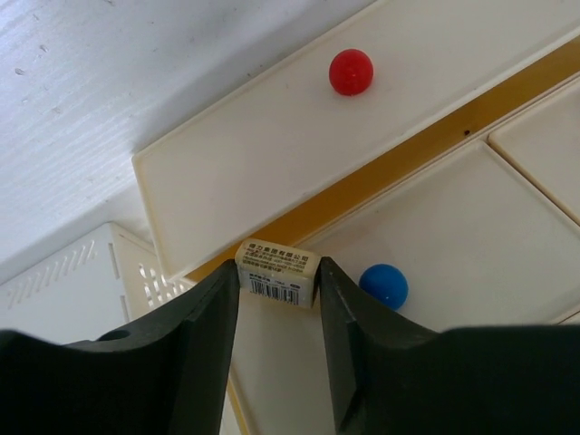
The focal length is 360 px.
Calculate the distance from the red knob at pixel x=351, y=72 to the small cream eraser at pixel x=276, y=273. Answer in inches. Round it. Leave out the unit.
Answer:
3
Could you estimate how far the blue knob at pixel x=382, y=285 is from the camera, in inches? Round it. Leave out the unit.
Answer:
5
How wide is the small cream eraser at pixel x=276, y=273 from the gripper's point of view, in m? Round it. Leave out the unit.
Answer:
0.02
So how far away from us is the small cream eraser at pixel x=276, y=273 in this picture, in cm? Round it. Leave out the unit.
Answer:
13
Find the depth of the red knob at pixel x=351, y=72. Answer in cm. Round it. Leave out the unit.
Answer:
15
